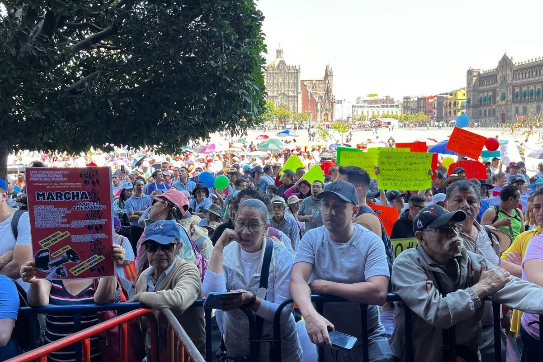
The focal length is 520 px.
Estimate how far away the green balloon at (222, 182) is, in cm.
1010.2
